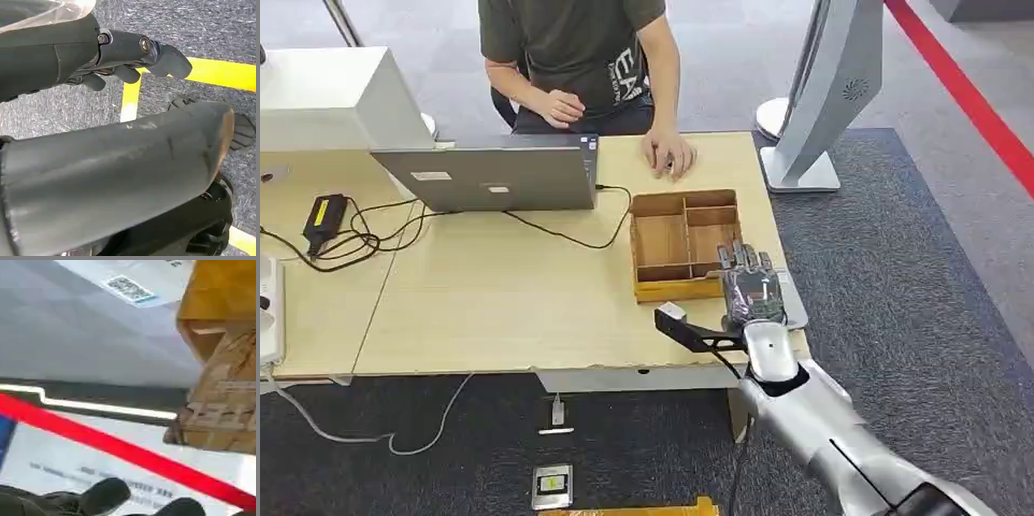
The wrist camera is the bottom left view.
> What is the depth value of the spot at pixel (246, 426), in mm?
about 133 mm
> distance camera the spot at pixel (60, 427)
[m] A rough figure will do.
about 0.90 m
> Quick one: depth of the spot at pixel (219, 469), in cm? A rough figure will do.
about 338 cm
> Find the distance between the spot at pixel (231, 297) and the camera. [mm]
about 168 mm
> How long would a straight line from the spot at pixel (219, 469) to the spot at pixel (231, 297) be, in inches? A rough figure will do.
about 131 in
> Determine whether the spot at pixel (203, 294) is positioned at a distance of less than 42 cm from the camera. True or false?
true
